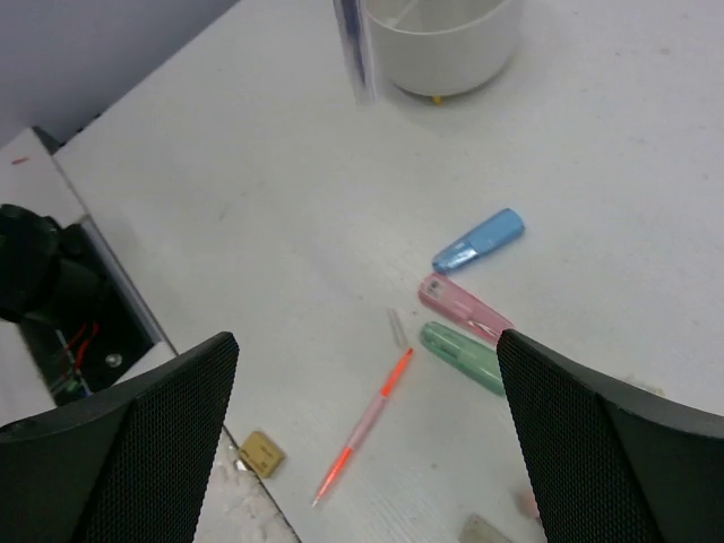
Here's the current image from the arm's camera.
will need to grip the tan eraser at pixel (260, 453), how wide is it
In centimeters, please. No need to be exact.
It's about 3 cm across.

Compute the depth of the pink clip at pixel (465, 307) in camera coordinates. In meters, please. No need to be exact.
Looks like 0.36 m.

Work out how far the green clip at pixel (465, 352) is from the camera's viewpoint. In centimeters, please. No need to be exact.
Its depth is about 35 cm.

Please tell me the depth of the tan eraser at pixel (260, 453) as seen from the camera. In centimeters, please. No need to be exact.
36 cm, roughly.

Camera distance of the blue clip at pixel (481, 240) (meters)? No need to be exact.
Estimated at 0.38 m.

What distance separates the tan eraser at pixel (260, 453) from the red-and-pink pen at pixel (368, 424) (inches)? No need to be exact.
Approximately 4 in.

